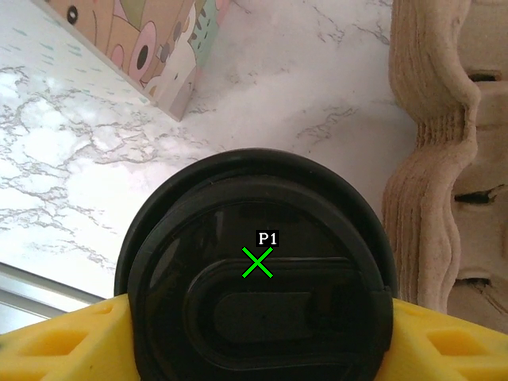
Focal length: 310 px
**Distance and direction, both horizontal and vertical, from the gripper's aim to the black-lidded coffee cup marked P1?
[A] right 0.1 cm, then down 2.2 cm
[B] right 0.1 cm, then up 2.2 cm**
B

